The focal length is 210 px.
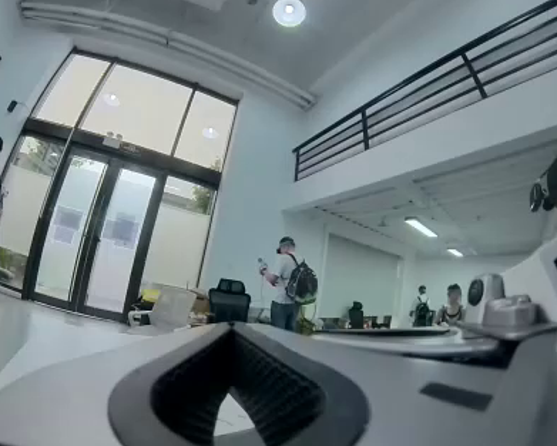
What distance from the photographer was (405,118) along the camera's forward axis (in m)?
2.52

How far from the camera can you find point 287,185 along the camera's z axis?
13.077 feet

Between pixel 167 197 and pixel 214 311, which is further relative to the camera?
pixel 167 197

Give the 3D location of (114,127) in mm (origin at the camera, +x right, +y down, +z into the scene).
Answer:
(-2661, -1632, 2732)

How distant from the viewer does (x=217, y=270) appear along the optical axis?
3172 mm

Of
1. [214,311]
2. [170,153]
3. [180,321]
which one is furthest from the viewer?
[170,153]

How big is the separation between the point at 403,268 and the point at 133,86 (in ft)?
25.69

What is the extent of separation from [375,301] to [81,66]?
830.1cm

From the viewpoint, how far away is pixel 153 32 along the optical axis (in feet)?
8.62

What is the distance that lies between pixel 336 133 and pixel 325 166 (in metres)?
0.57

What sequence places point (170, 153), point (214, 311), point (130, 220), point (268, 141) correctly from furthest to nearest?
point (268, 141)
point (170, 153)
point (130, 220)
point (214, 311)

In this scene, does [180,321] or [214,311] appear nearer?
[180,321]

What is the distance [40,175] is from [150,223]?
6.489 ft

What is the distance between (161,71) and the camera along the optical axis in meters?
3.26

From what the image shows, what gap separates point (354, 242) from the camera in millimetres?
5047

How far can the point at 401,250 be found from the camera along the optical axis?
601.5 centimetres

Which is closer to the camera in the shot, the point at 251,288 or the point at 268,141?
the point at 251,288

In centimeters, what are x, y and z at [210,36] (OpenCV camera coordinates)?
(-112.0, -357.2, 315.1)

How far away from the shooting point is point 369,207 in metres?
3.96

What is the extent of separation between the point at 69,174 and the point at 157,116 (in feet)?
5.99

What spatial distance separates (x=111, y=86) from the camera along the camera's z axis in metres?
2.73

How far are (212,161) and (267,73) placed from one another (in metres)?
2.06

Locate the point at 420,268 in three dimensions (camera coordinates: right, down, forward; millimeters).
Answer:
(4163, 1300, 5892)
